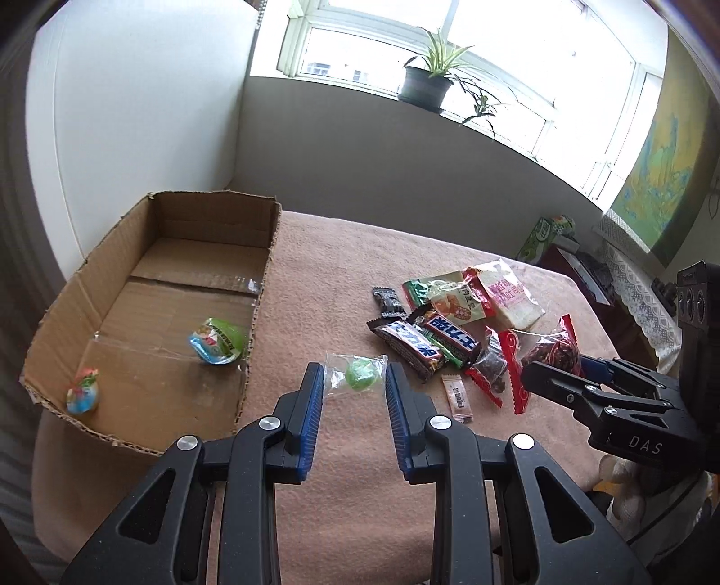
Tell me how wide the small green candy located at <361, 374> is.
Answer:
It measures about 0.6 inches.
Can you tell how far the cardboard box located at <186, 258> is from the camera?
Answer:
Close to 10.3 inches.
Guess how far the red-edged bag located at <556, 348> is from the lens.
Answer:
Looks like 5.6 inches.
